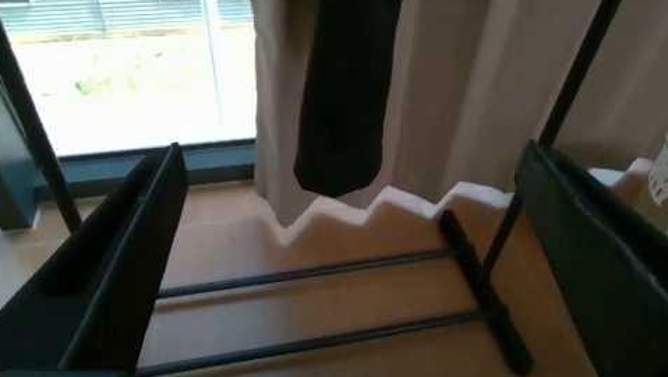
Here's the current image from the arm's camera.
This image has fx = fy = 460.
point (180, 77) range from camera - 109.4 centimetres.
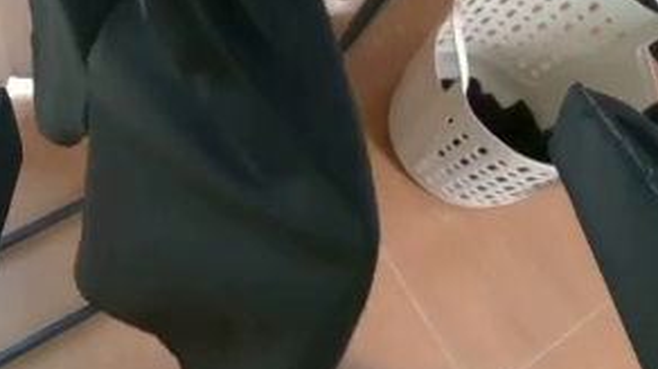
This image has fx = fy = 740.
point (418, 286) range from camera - 138.5 centimetres.
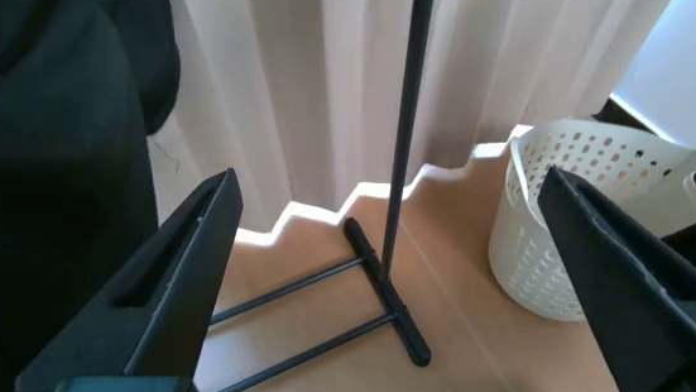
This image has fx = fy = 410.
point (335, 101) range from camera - 83.4 centimetres.
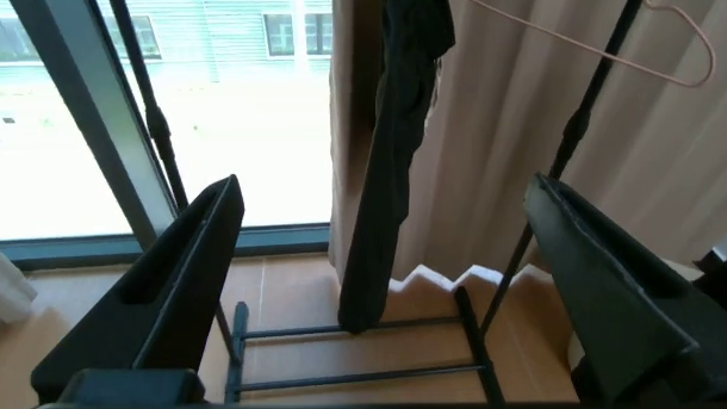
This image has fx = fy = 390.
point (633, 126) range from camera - 102.9 centimetres.
